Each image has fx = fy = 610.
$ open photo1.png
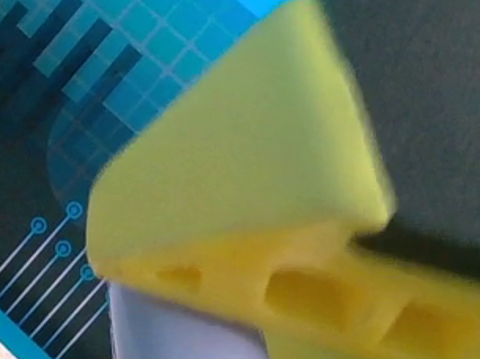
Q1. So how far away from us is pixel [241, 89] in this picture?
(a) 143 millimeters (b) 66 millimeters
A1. (b)

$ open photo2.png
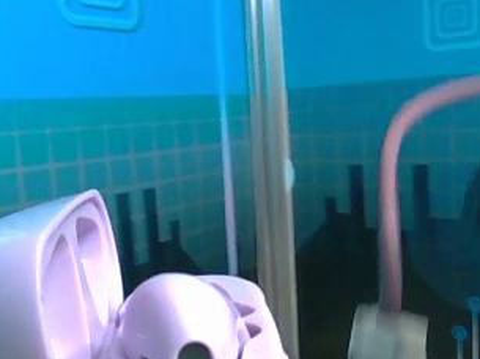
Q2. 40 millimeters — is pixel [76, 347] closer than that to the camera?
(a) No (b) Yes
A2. (a)

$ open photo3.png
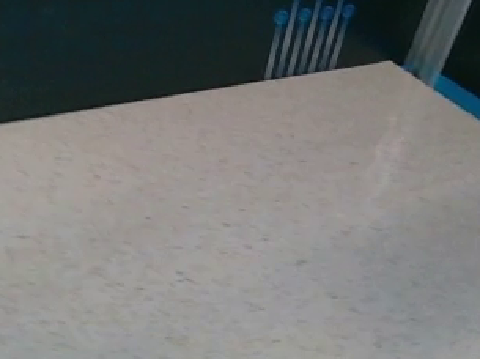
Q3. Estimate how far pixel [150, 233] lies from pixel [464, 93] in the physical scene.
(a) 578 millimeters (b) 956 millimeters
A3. (a)

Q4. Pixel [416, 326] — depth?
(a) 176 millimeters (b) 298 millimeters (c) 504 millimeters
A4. (c)

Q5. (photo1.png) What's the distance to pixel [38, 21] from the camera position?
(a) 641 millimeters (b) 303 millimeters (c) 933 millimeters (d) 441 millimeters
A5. (a)

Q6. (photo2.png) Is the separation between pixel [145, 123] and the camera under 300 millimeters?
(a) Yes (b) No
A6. (b)

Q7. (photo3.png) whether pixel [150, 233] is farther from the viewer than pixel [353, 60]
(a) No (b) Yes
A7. (a)

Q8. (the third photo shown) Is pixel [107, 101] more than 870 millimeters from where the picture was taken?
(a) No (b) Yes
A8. (a)

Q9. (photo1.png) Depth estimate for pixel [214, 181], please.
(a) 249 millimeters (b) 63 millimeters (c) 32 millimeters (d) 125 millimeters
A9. (b)

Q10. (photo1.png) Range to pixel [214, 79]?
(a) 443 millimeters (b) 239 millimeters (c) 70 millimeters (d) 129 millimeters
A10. (c)

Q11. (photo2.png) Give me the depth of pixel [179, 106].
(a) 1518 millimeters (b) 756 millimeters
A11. (b)

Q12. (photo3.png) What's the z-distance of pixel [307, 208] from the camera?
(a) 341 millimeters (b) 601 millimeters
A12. (b)

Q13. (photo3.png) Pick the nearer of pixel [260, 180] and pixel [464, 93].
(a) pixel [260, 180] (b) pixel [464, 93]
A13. (a)

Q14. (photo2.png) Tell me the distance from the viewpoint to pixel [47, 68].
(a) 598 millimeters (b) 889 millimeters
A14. (a)

